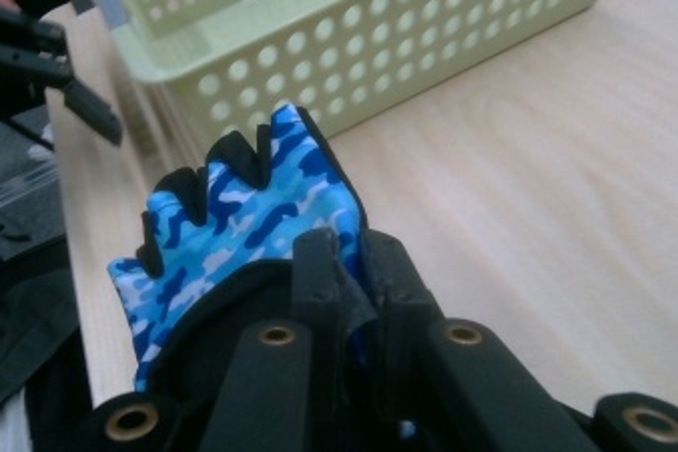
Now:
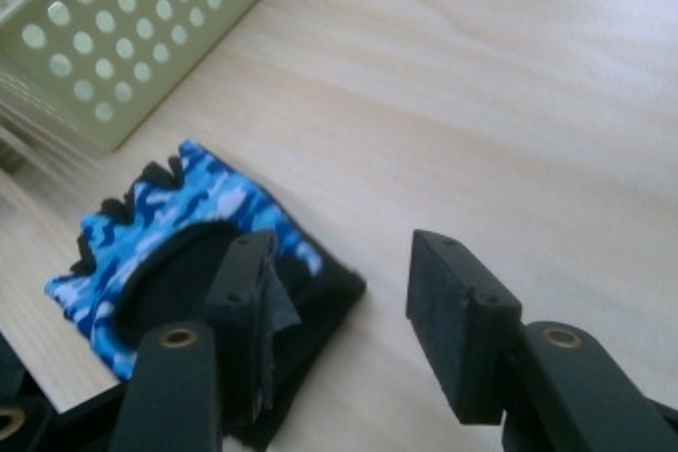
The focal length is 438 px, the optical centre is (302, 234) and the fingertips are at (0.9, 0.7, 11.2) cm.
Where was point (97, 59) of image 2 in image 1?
[253, 111]
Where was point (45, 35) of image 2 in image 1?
[218, 85]
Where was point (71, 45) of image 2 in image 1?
[237, 96]
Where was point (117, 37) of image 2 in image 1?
[279, 97]
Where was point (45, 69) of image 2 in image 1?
[206, 111]
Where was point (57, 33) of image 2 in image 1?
[229, 85]
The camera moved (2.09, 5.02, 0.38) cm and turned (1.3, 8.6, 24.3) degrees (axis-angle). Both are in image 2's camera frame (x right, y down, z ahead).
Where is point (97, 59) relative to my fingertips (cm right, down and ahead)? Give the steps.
Match in image 1: (253, 111)
Lens distortion: small
Corrected for the turn = (253, 111) rotated by (-1.3, -8.6, -24.3) degrees = (141, 163)
Disparity in y = 163 - 59 = 104 px
Pixels from centre = 163 - 234 = -71 px
Depth = (focal length * move down - pixels from centre * move ahead) / disparity = (438 * 5.02 - (-71) * 0.38) / 104 = (2198.76 - (-26.98)) / 104 = 2225.74 / 104 = 21.4 cm
Right of the camera ≈ -10.1 cm
Down from the camera ≈ -8.7 cm
From the fingertips = (right, down, depth) - fingertips = (-10.1, -8.7, 21.4) - (0.9, 0.7, 11.2) = (-11.0, -9.4, 10.2) cm
Between the fingers? no
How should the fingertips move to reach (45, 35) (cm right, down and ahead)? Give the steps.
Match in image 1: (218, 85)
Lens distortion: small
Corrected for the turn = (218, 85) rotated by (-1.3, -8.6, -24.3) degrees = (95, 152)
Disparity in y = 152 - 35 = 117 px
Pixels from centre = 152 - 234 = -82 px
Depth = (focal length * move down - pixels from centre * move ahead) / disparity = (438 * 5.02 - (-82) * 0.38) / 117 = (2198.76 - (-31.16)) / 117 = 2229.92 / 117 = 19.1 cm
Right of the camera ≈ -11.3 cm
Down from the camera ≈ -8.8 cm
From the fingertips = (right, down, depth) - fingertips = (-11.3, -8.8, 19.1) - (0.9, 0.7, 11.2) = (-12.2, -9.5, 7.9) cm
Between the fingers? no
